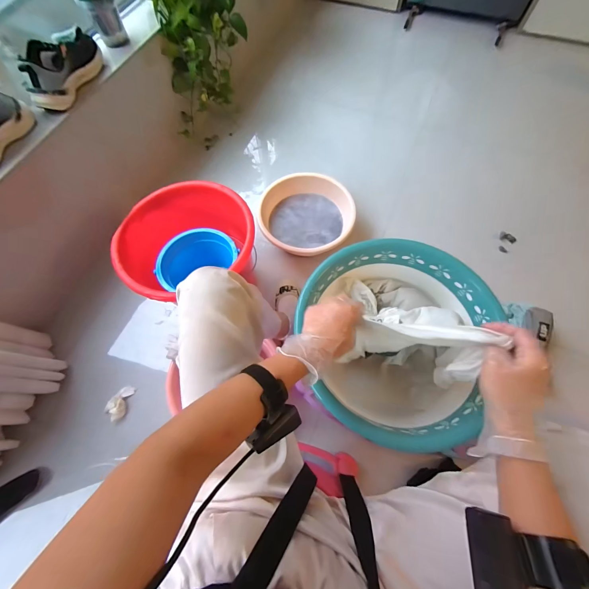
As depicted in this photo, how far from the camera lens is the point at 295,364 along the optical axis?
1.153ft

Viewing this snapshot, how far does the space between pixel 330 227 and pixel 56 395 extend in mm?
997

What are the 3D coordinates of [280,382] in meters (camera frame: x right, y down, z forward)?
(-0.017, 0.104, 0.333)

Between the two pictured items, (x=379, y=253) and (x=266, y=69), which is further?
(x=266, y=69)

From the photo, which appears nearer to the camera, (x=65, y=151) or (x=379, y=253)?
(x=379, y=253)

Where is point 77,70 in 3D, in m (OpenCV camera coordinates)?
(-0.618, -0.638, 0.796)

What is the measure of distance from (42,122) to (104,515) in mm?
1043

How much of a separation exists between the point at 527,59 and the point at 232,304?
6.391ft

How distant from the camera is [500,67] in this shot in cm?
144.1

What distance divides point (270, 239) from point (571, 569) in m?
0.841

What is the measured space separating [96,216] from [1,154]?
0.331 m

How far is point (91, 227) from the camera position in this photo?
1012 mm

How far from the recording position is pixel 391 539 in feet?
1.261

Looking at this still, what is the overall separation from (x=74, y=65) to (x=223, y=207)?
54.4 cm

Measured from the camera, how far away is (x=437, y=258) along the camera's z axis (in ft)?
1.824

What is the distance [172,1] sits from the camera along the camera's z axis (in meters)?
0.915

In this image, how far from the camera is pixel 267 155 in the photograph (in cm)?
206.4

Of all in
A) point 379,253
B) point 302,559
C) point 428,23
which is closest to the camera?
point 302,559

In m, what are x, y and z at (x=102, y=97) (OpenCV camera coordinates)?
(-0.655, -0.671, 0.952)

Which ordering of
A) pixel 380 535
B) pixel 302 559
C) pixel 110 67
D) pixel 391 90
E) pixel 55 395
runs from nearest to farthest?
pixel 302 559 → pixel 380 535 → pixel 55 395 → pixel 110 67 → pixel 391 90

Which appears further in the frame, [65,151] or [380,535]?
[65,151]

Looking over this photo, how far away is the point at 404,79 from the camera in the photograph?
1.743 meters

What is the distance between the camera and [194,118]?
1128mm
